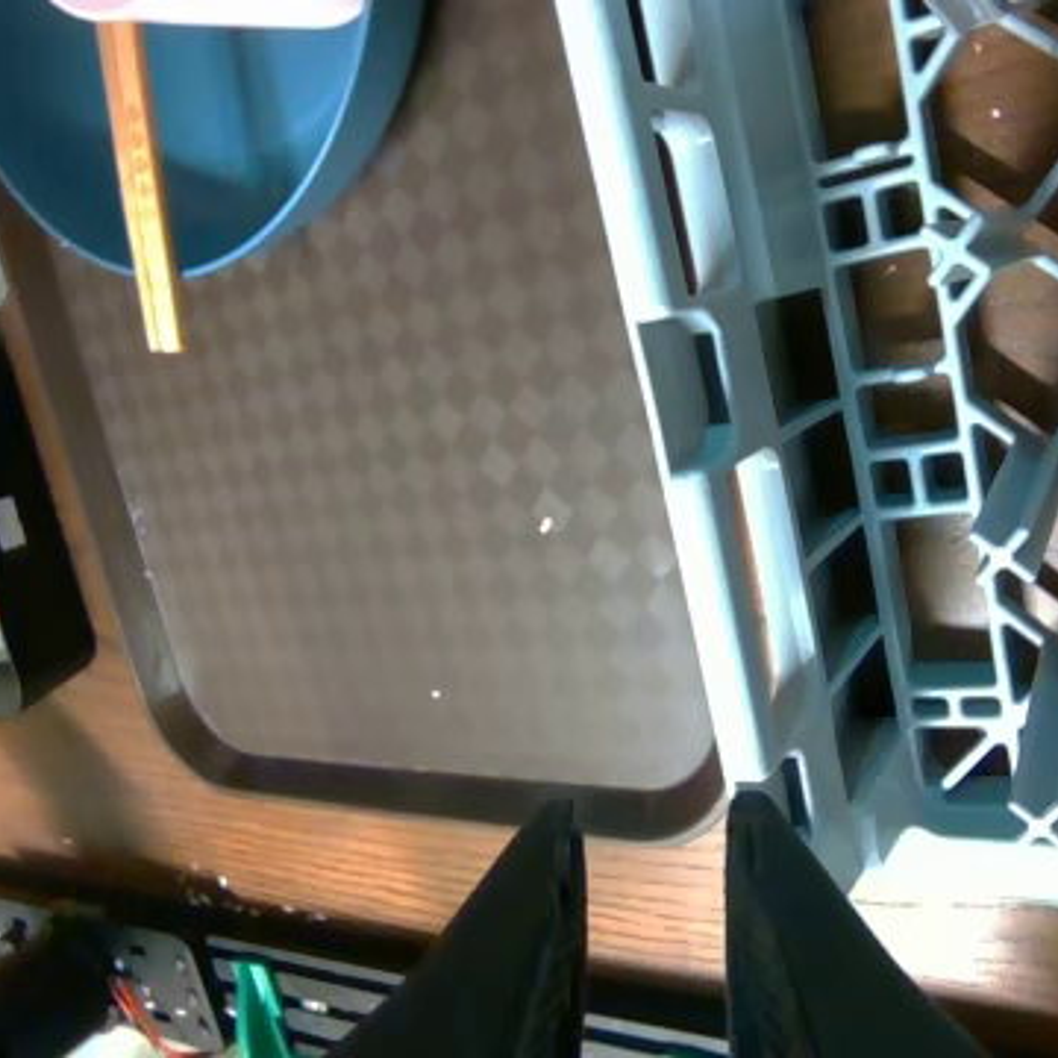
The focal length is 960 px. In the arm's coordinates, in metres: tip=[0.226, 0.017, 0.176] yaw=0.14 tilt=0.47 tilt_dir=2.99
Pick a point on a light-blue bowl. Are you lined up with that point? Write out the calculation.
Light-blue bowl: pixel (271, 98)
Going straight down, the gripper lands at: (933, 486)
Error right in the picture ~ -0.230 m
Error up in the picture ~ 0.104 m
Picture right, in the arm's axes = (cos(yaw), sin(yaw)) = (cos(0.14), sin(0.14)) = (0.990, 0.140)
Picture up, in the arm's axes = (-sin(yaw), cos(yaw)) = (-0.140, 0.990)
Move = error right * picture right + error up * picture up = -0.230 * (0.990, 0.140) + 0.104 * (-0.140, 0.990) = (-0.242, 0.071) m
New position = tip + move = (0.226, 0.017) + (-0.242, 0.071) = (-0.016, 0.088) m
Distance to move = sqrt((-0.242)**2 + 0.071**2) = 0.252 m
Lined up (within 0.02 m)? 0.252 >= 0.02, so no
